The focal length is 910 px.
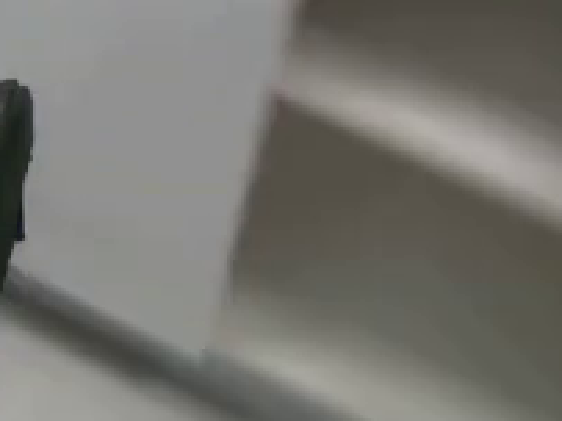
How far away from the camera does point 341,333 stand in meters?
0.858

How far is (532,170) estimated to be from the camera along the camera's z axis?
0.651m

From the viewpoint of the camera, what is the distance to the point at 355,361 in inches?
33.05

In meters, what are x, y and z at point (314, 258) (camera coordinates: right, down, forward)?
(0.034, 0.048, 0.914)

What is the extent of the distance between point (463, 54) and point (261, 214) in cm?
28.8

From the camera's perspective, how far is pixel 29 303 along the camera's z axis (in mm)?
936

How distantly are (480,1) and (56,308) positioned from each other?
1.713 ft

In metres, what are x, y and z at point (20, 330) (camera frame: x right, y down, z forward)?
(-0.258, 0.119, 0.917)

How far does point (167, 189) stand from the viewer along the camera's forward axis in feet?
2.367

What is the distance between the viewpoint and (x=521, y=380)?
2.814 feet

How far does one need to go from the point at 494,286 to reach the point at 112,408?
1.312ft

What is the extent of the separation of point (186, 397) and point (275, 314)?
12.6cm

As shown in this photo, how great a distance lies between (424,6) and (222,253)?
0.283 m

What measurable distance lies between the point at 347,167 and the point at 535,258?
227mm

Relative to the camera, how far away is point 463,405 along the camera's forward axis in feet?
2.714

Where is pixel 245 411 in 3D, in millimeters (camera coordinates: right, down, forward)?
(-34, 194, 895)

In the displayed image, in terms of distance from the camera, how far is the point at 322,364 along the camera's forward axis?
0.831 metres

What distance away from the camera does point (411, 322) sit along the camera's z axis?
88.1 centimetres
